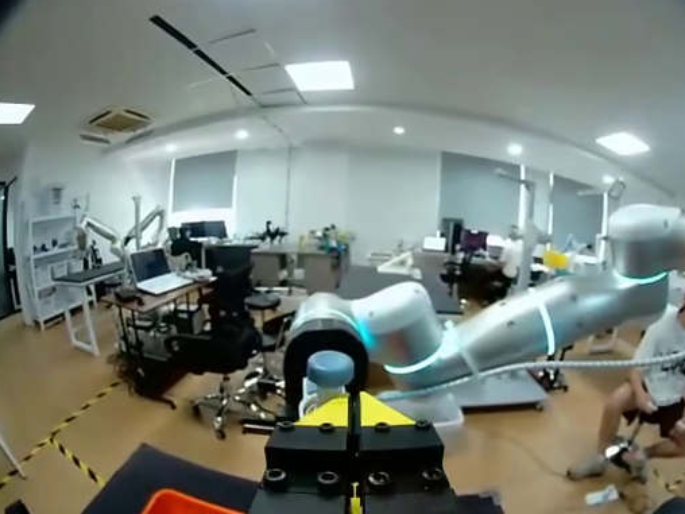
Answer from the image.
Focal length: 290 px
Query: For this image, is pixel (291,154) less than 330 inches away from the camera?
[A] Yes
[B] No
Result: A
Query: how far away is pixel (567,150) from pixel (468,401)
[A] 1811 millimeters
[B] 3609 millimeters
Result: B
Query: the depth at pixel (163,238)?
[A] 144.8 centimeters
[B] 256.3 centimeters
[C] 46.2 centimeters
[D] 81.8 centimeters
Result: B
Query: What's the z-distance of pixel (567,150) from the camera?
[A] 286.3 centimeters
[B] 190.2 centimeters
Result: A
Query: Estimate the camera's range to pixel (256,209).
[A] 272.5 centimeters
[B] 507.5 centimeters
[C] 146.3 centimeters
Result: B
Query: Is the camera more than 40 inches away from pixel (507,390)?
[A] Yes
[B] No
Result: A
